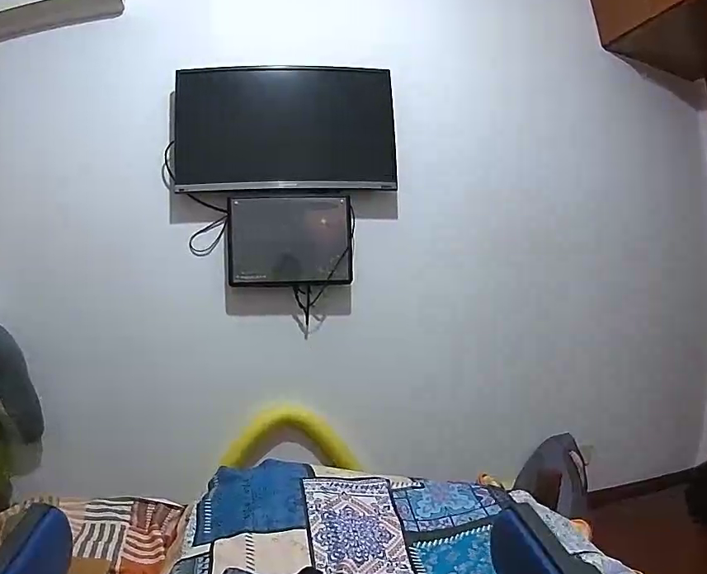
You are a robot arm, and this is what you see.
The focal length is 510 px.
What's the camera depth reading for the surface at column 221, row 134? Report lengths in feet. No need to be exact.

about 5 feet

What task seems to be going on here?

No clear task is visible

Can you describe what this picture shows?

Two dark screens hang one above the other on a pale wall, with a colorful patchwork-patterned cloth, a curved yellow object and two blue gripper fingers below.

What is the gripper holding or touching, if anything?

Nothing that can be seen

